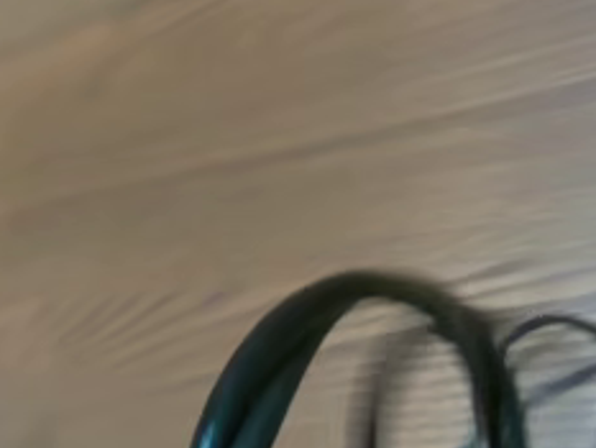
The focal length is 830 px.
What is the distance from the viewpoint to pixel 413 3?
0.54 m

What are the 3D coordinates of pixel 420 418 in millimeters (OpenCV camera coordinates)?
(64, 103, 442)

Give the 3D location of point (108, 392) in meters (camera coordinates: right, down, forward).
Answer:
(-0.133, 0.118, 0.566)

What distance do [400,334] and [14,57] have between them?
0.49 meters

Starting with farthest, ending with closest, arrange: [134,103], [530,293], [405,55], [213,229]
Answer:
[134,103] > [213,229] > [405,55] > [530,293]

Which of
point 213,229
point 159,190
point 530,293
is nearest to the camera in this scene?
point 530,293

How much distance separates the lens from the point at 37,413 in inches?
23.57

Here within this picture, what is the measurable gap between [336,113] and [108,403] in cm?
25.0

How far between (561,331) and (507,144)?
0.359 ft

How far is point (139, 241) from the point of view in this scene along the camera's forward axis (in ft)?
1.96

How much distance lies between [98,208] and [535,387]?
0.36m

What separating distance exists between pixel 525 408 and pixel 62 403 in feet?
1.09

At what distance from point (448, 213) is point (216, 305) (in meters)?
0.16

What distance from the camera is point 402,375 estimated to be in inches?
17.91

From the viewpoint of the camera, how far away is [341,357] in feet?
1.57

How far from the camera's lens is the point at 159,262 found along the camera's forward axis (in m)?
0.58

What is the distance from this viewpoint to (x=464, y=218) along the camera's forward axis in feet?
1.54

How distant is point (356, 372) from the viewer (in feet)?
1.54

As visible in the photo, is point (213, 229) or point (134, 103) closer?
point (213, 229)

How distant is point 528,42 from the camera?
487mm

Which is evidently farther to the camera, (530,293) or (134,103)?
(134,103)

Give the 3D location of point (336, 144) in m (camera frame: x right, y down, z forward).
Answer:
(0.023, -0.050, 0.534)
